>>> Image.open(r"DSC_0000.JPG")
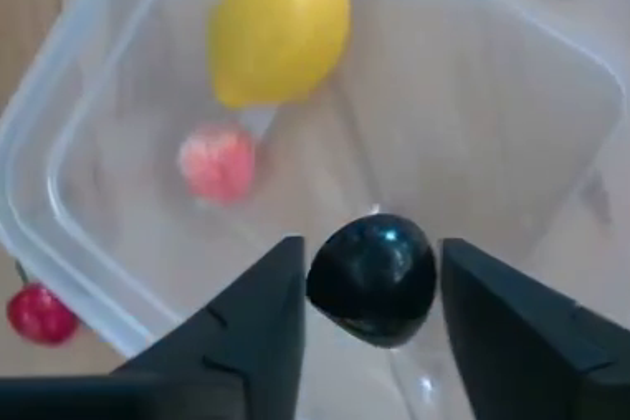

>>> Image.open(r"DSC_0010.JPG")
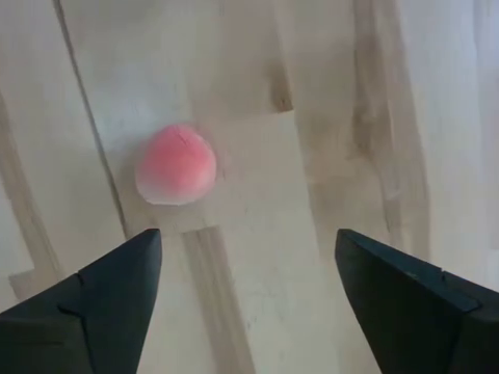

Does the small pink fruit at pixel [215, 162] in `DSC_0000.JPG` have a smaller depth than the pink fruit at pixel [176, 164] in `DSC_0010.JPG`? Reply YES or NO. NO
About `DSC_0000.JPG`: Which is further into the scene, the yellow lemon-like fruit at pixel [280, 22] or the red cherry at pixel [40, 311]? the red cherry
